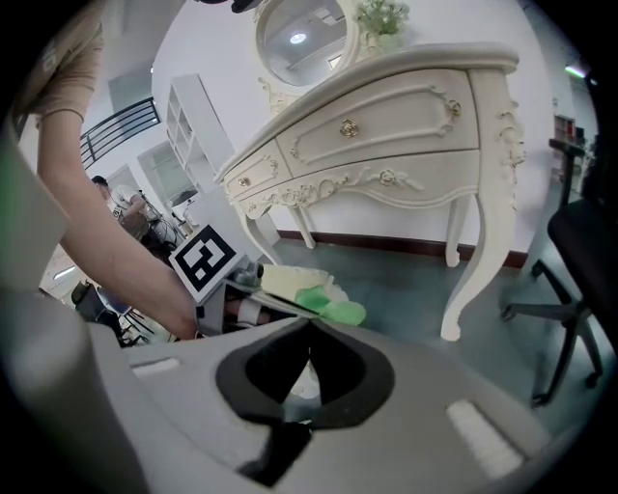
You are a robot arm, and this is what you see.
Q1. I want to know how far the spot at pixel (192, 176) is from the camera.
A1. 143.8 centimeters

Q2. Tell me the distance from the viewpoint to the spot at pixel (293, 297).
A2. 29.1 centimeters

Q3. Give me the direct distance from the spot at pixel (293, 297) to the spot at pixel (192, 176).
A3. 207.1 centimeters

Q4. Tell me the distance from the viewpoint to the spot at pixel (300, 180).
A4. 37.2 centimeters

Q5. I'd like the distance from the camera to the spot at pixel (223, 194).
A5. 110.0 centimeters

